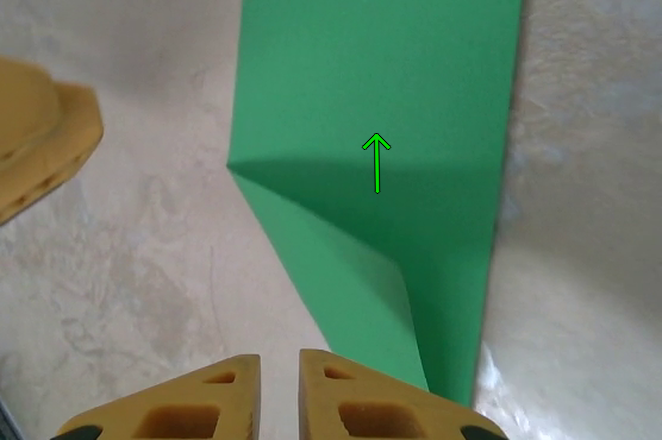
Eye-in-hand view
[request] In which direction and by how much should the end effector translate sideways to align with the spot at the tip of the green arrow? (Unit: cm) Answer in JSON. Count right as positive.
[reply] {"right_cm": 2.8}
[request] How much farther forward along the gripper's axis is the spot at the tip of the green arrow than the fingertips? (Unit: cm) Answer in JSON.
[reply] {"result_cm": 6.7}
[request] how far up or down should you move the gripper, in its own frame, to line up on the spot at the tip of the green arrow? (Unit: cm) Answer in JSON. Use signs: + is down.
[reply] {"down_cm": -2.7}
